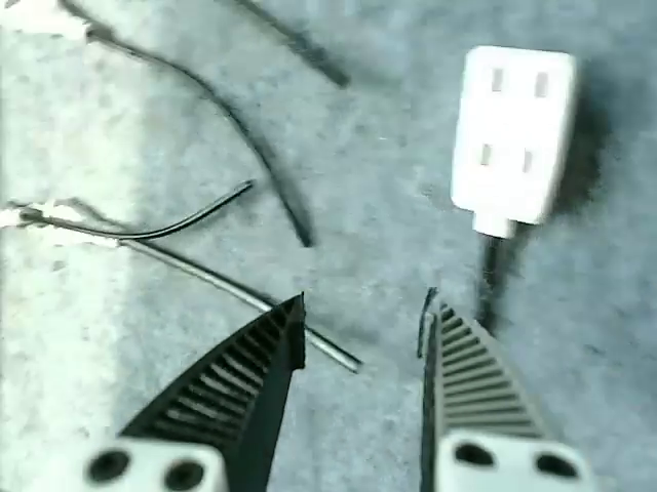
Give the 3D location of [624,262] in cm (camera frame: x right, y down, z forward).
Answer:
(9.6, 0.5, 15.1)

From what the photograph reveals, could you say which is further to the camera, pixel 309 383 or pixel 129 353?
pixel 129 353

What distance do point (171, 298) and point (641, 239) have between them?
190 millimetres

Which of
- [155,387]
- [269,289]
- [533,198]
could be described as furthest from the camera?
[155,387]

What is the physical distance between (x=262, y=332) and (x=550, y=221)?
0.106 meters

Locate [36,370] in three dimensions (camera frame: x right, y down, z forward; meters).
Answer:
(-0.166, 0.071, 0.265)

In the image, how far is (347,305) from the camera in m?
0.188

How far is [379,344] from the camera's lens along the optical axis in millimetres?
186

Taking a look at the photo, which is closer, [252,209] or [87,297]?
[252,209]

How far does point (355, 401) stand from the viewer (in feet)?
0.635

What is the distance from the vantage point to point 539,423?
0.082m

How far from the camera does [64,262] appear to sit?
242 millimetres

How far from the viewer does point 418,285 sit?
0.176m

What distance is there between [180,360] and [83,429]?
0.086m

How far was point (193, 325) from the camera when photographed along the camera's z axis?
0.218 meters

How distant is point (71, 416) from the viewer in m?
0.260

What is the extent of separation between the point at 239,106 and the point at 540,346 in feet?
0.483

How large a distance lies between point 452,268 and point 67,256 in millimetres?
194

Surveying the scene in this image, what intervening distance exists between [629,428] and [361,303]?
0.332 ft

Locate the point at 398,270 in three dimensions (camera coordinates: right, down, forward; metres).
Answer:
(0.027, 0.009, 0.178)

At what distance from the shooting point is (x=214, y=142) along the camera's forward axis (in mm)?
198

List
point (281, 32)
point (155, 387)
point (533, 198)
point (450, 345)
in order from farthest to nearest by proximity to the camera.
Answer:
point (155, 387)
point (281, 32)
point (533, 198)
point (450, 345)

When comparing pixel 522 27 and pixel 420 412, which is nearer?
pixel 522 27
